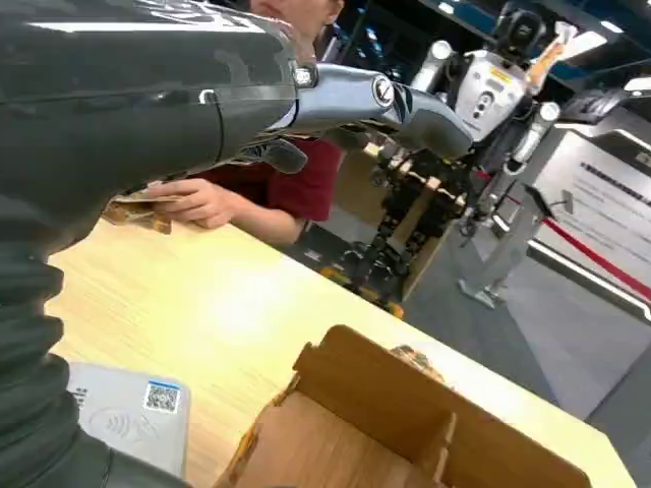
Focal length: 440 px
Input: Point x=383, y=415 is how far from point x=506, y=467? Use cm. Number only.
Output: 8.4
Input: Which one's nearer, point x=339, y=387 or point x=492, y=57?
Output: point x=339, y=387
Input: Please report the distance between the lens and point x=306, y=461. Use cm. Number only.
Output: 26.8
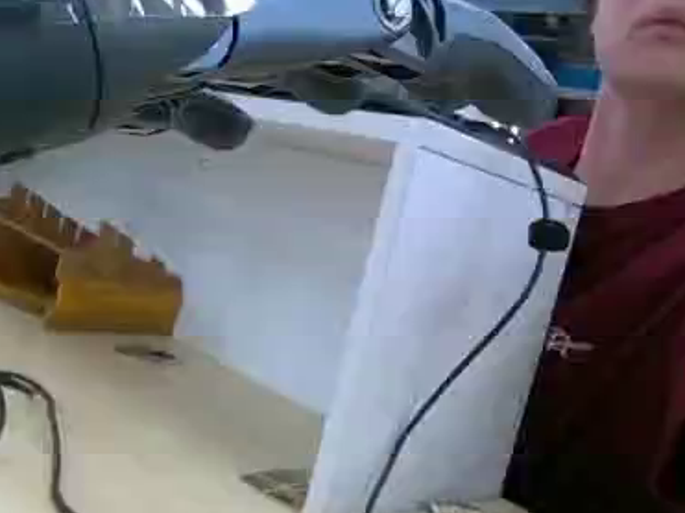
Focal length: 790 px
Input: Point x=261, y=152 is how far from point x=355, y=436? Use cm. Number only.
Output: 34.2
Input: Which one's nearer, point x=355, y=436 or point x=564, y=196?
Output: point x=355, y=436
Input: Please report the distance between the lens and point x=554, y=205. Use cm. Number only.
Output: 55.6
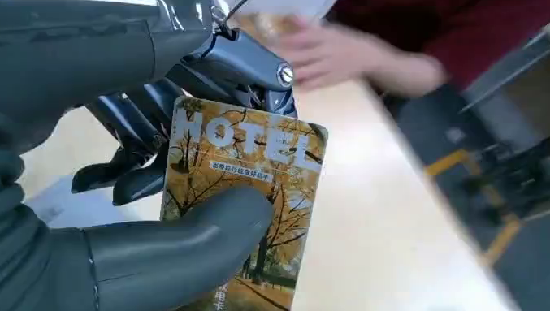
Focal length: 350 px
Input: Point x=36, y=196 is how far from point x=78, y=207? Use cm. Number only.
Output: 2.4
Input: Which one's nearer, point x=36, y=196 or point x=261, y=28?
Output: point x=36, y=196
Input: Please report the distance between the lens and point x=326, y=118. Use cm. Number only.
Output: 41.1
